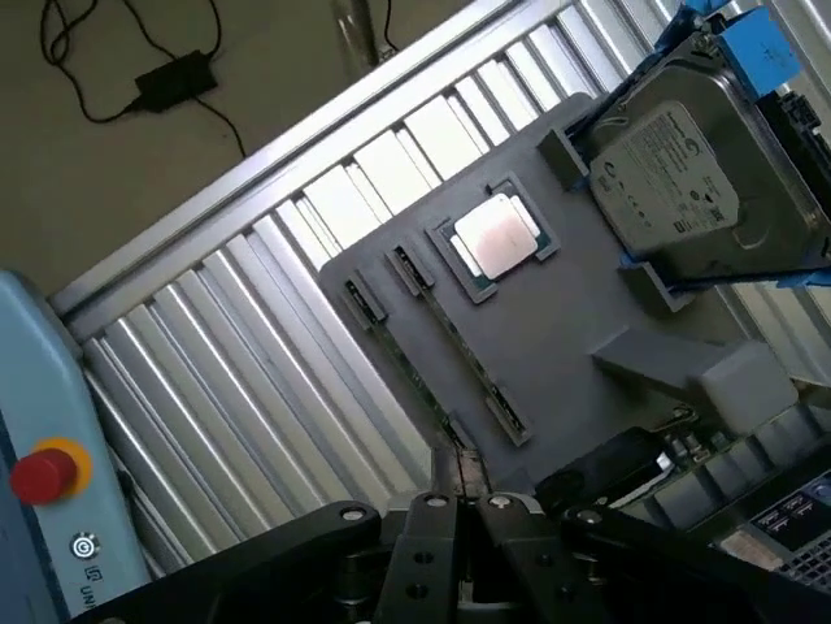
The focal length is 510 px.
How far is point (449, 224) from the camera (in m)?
0.312
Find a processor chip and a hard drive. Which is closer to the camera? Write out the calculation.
Processor chip: pixel (497, 234), depth ≈ 31.0 cm
Hard drive: pixel (699, 163), depth ≈ 21.2 cm
Comparison: 21.2 < 31.0
Closer: hard drive
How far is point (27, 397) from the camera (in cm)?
29.2
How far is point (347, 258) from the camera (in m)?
0.326
